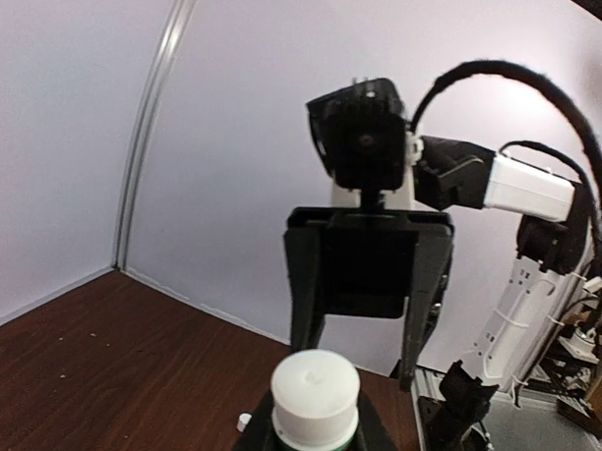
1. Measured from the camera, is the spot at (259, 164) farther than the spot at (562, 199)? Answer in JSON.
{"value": true}
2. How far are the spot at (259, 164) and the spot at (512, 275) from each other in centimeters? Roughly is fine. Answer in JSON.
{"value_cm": 50}
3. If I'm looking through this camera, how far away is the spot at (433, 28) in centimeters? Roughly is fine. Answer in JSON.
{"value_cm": 55}
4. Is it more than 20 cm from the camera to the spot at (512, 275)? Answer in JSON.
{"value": true}
